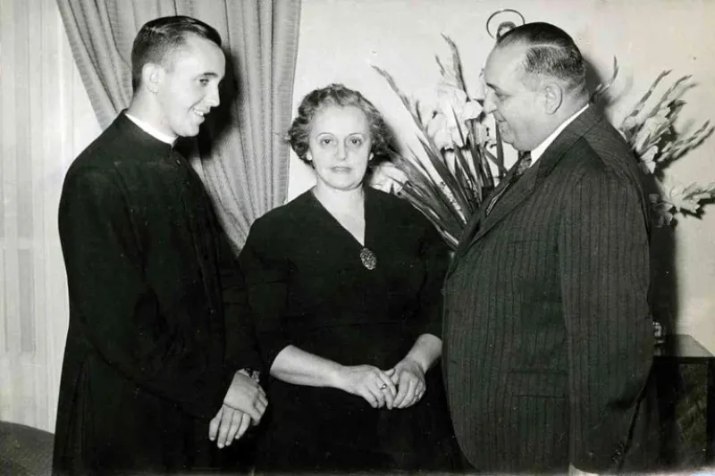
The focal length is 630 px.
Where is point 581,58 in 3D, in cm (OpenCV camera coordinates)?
(52, -42, 147)

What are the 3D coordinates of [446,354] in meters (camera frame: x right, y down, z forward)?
(0.22, 0.29, 1.57)

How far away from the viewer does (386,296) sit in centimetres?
177

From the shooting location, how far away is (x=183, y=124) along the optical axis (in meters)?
1.64

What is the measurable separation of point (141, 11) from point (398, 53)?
2.74 ft

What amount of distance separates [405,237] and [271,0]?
886 mm

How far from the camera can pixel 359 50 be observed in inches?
84.7

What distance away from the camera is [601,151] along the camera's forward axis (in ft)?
4.37

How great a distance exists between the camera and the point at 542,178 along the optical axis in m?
1.40

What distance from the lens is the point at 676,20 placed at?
2.12m

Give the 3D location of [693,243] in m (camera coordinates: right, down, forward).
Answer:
(1.21, 0.02, 2.28)

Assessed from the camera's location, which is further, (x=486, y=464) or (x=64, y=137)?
(x=64, y=137)

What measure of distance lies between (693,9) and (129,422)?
7.08 feet

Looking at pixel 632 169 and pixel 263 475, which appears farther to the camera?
pixel 263 475

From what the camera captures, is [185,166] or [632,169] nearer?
[632,169]

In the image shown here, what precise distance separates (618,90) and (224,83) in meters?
1.34

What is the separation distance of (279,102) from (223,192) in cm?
35

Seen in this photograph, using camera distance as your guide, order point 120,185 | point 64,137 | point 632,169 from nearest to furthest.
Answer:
point 632,169 → point 120,185 → point 64,137

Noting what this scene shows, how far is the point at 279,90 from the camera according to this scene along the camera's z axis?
6.79 ft

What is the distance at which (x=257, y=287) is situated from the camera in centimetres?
177

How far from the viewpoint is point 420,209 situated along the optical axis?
2.02 metres

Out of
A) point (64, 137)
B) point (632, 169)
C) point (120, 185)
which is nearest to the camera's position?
point (632, 169)

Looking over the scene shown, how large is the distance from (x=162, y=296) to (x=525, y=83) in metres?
1.02
